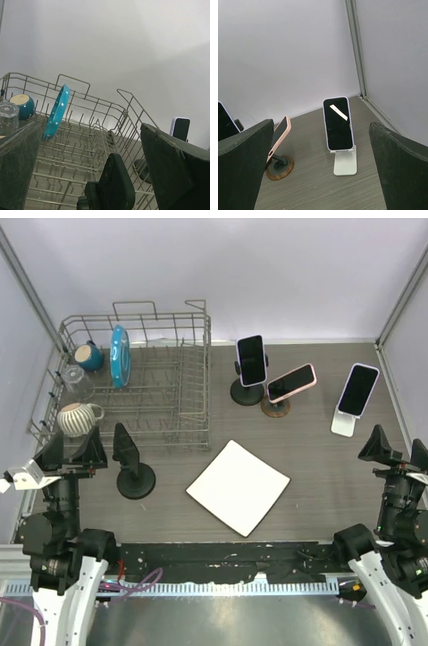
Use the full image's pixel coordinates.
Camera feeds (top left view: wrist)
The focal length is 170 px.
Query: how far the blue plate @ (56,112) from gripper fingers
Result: 0.344 meters
